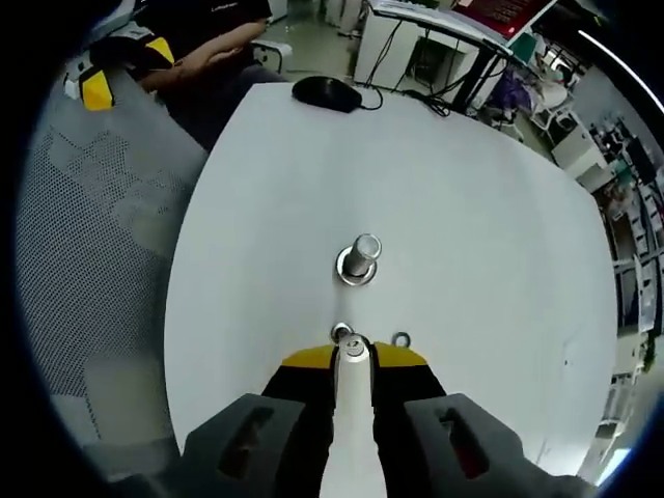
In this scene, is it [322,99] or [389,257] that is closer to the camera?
[389,257]

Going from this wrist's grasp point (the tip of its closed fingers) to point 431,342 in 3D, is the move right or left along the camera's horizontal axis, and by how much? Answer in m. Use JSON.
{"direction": "right", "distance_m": 0.074}

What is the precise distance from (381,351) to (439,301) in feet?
0.454

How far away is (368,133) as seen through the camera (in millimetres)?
269

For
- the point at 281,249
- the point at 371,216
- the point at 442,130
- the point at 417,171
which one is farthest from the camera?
the point at 442,130

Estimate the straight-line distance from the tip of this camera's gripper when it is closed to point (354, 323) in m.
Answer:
0.064

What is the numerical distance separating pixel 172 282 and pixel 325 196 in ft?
0.627

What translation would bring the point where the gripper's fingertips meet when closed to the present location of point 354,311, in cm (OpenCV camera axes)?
(-0.3, 0.1, 6.6)

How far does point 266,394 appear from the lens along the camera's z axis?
62 millimetres

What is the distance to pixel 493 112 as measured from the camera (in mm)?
1456

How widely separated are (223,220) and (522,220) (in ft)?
1.362

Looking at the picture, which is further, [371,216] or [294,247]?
[371,216]

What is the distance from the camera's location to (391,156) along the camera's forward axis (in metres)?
0.259

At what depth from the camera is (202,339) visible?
0.165 meters

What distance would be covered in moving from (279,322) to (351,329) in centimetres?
6.5

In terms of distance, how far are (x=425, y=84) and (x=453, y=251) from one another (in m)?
2.268

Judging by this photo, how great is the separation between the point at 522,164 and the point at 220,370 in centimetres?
58.6

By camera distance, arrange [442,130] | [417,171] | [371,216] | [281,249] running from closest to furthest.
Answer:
1. [281,249]
2. [371,216]
3. [417,171]
4. [442,130]

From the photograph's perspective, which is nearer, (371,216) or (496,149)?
(371,216)

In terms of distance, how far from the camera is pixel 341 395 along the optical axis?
0.167 metres

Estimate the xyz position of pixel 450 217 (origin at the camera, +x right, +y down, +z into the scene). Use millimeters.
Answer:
(127, -39, 240)

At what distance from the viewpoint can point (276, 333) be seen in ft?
0.586

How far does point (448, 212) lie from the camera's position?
24.2 centimetres

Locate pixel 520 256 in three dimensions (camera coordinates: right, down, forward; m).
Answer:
(0.250, 0.011, 0.240)

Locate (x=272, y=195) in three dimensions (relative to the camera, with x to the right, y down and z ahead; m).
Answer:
(-0.078, -0.058, 0.221)

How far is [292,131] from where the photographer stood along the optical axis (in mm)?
255

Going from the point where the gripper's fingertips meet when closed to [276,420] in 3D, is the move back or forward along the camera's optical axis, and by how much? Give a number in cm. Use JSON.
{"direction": "back", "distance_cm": 8.1}
